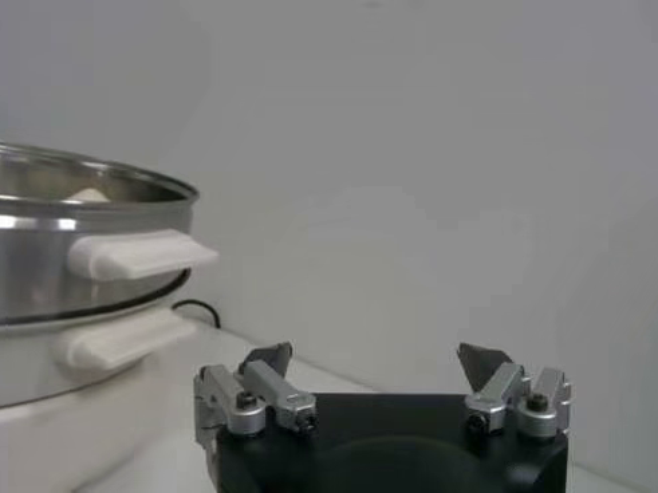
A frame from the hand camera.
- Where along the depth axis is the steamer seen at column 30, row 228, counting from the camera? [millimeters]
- 245 millimeters.
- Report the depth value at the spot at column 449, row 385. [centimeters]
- 52.4 centimeters.
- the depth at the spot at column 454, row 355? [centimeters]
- 51.7 centimeters.
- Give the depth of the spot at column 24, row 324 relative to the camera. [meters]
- 0.252 meters.
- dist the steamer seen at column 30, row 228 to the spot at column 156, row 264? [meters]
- 0.065 meters.
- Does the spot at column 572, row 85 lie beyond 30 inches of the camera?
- No.
